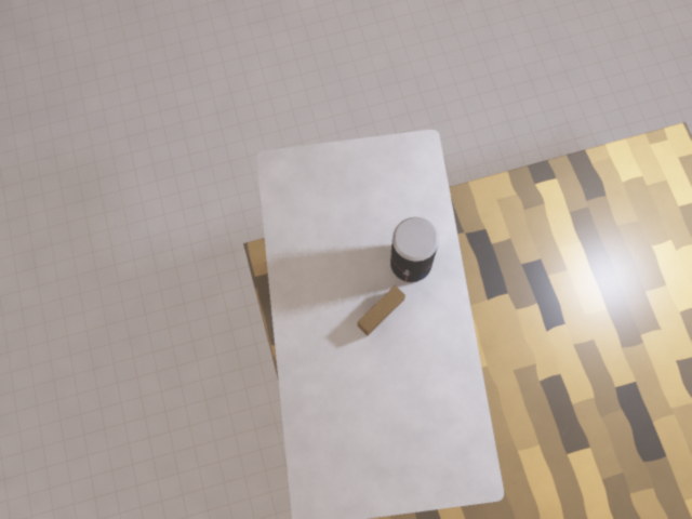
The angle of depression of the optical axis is 73 degrees.
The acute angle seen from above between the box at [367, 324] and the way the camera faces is 50 degrees.
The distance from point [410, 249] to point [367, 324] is 6 inches.
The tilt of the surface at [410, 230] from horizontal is 0 degrees.
